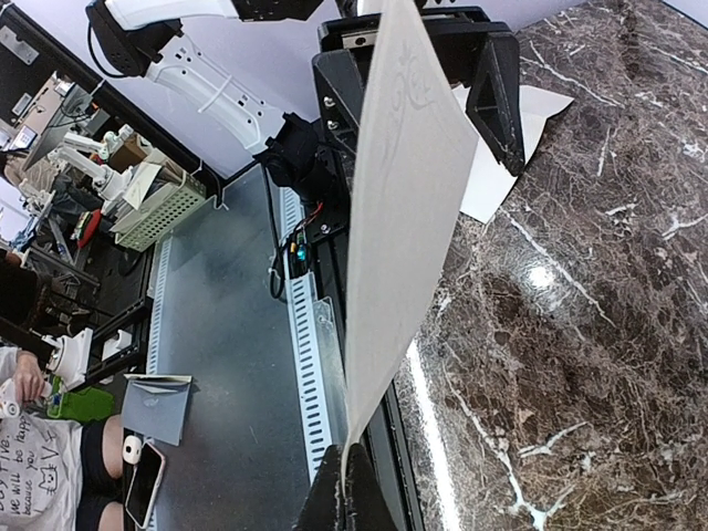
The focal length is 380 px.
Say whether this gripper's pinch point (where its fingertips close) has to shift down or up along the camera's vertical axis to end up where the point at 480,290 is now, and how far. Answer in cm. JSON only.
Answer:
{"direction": "up", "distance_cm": 2.5}

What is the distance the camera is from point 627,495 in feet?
0.745

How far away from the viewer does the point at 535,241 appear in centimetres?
38.9

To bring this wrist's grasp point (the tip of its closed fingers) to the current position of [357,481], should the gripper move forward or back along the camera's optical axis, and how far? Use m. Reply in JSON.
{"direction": "back", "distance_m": 0.021}

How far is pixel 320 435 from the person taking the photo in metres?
0.420

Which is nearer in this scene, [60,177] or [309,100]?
[309,100]

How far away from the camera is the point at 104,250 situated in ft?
10.788

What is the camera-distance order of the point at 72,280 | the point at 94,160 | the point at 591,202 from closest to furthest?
1. the point at 591,202
2. the point at 94,160
3. the point at 72,280

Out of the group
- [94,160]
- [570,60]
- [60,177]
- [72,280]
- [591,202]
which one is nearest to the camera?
[591,202]

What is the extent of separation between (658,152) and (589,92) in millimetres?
144

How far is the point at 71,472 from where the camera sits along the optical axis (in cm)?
68.2

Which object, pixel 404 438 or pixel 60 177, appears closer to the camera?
pixel 404 438

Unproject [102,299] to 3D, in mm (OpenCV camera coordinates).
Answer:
(-2073, 281, 2803)

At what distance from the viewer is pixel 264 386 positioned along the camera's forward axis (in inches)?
19.52

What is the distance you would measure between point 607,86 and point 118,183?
1.378m

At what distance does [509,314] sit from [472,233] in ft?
0.371

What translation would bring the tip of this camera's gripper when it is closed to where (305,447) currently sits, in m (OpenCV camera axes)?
(-0.046, 0.166, 0.328)

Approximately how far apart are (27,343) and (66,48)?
686mm

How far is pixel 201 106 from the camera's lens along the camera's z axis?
0.438 meters

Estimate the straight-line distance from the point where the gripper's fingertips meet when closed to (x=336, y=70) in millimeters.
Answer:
168

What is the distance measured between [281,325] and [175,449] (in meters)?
0.287

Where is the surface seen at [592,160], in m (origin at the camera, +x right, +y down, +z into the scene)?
(0.307, -0.130, 0.387)

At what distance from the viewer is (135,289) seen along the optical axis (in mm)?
2483

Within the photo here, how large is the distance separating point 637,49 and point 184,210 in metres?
0.960

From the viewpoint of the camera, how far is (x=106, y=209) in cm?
115.4

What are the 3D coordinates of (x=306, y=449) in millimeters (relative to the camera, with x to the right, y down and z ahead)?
(-44, 220, 419)
